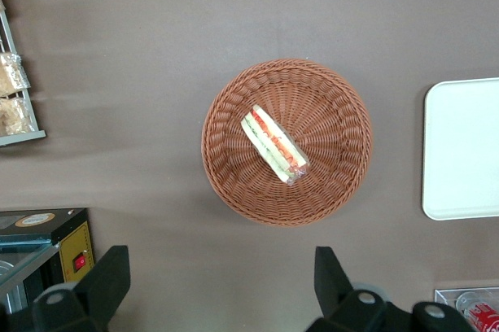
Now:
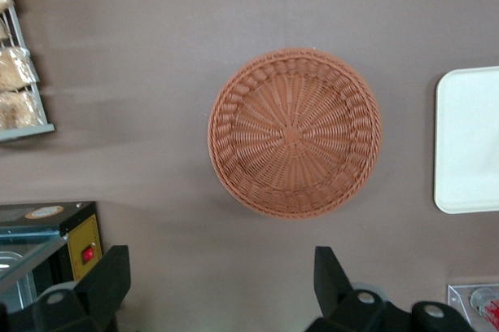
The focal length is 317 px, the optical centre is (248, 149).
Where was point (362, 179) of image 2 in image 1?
[353, 187]
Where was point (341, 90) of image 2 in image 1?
[333, 100]
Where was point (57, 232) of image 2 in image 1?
[48, 240]
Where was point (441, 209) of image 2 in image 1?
[429, 216]
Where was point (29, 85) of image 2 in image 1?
[20, 91]
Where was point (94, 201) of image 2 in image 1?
[85, 208]
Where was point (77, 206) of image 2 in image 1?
[69, 213]
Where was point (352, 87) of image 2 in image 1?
[343, 97]
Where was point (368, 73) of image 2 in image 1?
[359, 83]
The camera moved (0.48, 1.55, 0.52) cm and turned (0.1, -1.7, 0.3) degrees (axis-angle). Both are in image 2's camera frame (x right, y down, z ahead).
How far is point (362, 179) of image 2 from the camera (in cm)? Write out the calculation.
Match in image 1: (353, 187)
Lens distortion: small
With the camera's turn undone = (353, 187) rotated by (-0.1, 1.7, -0.3) degrees = (364, 187)
Disparity in y = 187 - 179 = 8 px, too small to triangulate
Depth by eye ≈ 54.3 cm
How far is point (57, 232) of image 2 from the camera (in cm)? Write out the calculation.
Match in image 1: (48, 240)
Lens distortion: small
With the camera's turn undone = (48, 240) rotated by (-0.1, 1.7, -0.3) degrees = (61, 240)
Disparity in y = 240 - 232 = 8 px, too small to triangulate
Depth by eye ≈ 50.8 cm
